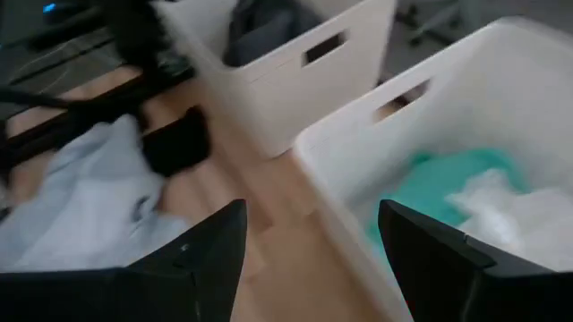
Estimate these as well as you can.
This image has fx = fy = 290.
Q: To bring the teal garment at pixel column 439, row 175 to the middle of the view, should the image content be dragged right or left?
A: left
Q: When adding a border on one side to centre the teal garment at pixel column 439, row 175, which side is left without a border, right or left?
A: left
